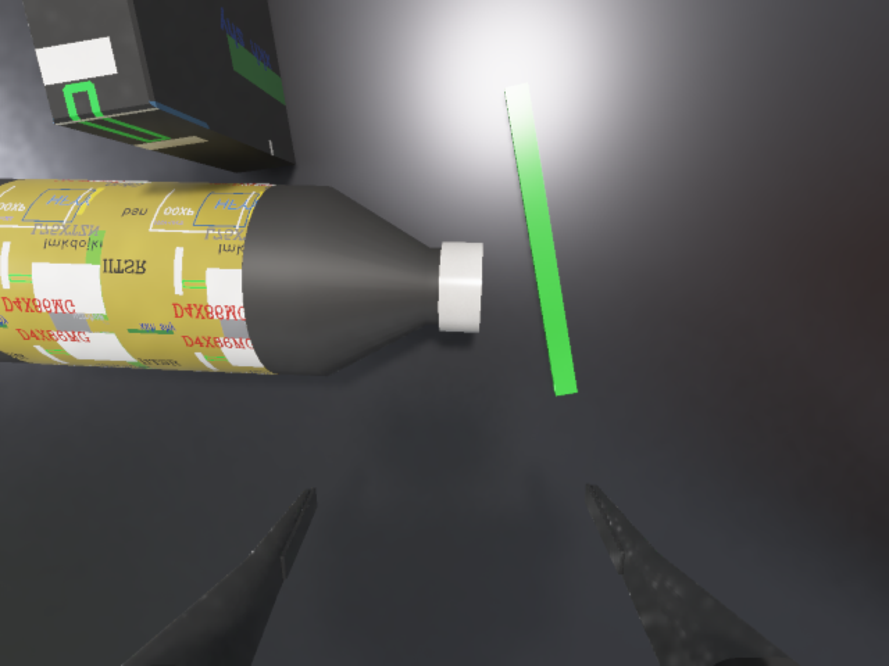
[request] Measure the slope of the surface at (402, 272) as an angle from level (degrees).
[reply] 35
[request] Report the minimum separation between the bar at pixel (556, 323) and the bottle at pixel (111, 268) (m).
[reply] 0.025
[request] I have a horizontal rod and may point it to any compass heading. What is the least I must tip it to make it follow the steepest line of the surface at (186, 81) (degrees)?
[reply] 90
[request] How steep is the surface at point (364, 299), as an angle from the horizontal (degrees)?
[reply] 30
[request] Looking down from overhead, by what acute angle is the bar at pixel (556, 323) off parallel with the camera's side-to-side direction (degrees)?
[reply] 79
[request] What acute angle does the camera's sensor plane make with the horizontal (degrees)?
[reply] 12
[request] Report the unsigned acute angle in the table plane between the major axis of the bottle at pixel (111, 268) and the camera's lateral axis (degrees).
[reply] 2
